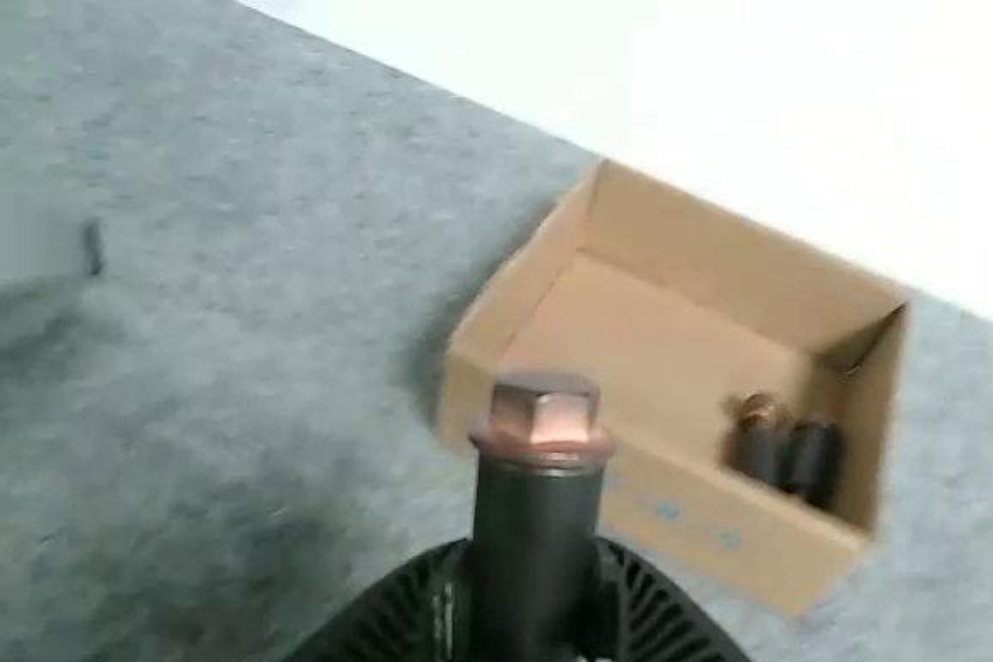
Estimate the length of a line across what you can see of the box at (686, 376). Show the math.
Real size ≈ 15.3 cm
Edges: (488, 282), (881, 468)
Size in the image = √((881 - 488)² + (468 - 282)²) = 435 px
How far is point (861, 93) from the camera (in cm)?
38.1
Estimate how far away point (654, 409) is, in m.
0.325
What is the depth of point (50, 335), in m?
0.278
